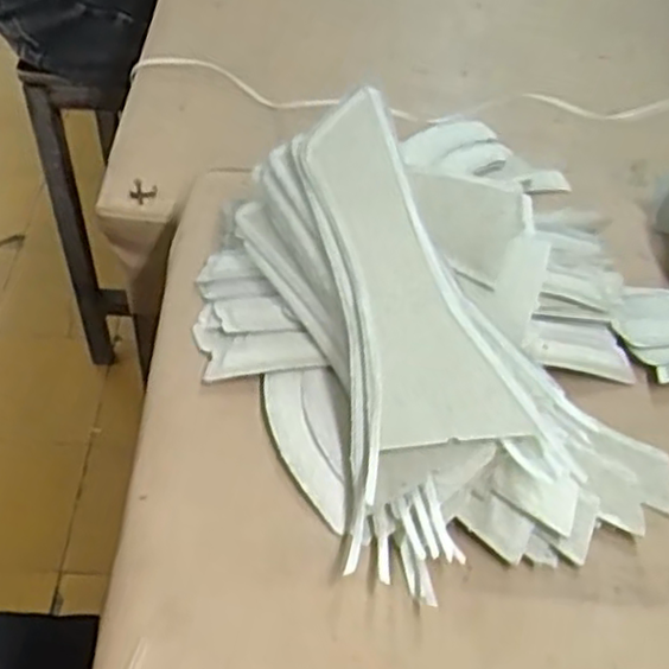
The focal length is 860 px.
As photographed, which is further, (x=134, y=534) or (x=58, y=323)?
(x=58, y=323)

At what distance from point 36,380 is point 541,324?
43.98 inches

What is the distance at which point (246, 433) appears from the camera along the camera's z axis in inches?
14.16

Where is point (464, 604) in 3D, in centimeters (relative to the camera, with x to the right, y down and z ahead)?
(4.9, 10.1, 31.7)

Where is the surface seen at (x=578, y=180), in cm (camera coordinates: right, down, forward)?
(16.0, -10.0, 56.4)

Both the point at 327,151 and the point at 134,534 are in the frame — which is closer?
the point at 134,534

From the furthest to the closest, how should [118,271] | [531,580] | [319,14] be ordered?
[118,271] → [319,14] → [531,580]

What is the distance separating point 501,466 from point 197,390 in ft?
0.440

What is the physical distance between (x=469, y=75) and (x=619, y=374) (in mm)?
285

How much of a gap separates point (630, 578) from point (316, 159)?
21.1 centimetres

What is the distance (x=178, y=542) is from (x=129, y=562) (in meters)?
0.019

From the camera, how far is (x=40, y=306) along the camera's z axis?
1431 mm

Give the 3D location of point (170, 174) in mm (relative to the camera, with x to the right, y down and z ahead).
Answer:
(-98, -95, 513)

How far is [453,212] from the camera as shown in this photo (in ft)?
1.245

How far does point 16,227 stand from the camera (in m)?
1.519

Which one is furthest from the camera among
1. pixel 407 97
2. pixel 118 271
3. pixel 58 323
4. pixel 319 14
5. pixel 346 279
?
pixel 58 323

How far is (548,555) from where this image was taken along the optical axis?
1.075 ft

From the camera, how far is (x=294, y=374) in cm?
37.0

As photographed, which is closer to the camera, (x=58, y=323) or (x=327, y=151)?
(x=327, y=151)

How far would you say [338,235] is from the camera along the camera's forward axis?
35.8 centimetres

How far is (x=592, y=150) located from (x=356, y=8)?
8.41 inches

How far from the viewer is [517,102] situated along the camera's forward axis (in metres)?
0.551

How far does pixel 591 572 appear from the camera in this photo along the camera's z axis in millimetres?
328
